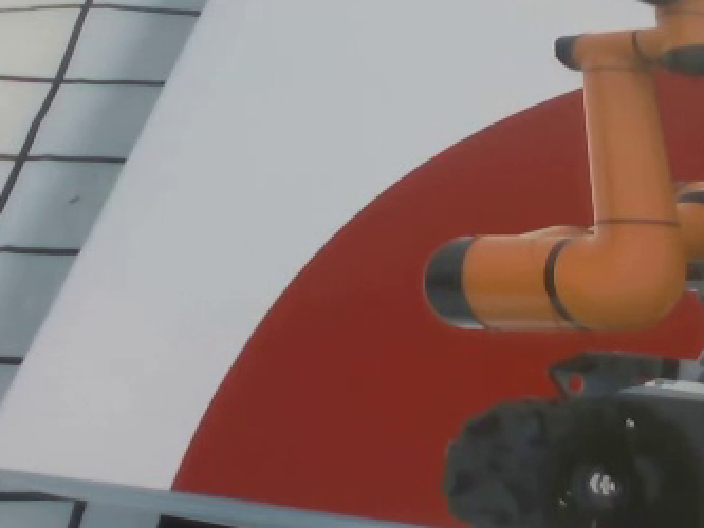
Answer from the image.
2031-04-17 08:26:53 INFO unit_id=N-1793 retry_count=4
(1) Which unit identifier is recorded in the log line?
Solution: The recorded unit identifier is N-1793.
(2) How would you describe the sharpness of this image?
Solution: The image is somewhat soft, with little fine detail visible.
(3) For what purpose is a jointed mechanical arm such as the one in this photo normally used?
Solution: It is normally used to move, handle or manipulate objects automatically.
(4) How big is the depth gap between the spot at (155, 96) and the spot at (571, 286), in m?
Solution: Roughly 0.16 m.
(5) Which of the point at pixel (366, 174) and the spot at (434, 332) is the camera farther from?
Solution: The more distant is the point at pixel (366, 174).
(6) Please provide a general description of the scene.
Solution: The photo shows part of an orange jointed arm with dark end caps at the right, above a dark piece of equipment. Behind them is a tilted white surface bearing a large red curved shape. Pale panels divided by dark lines are visible at the left.
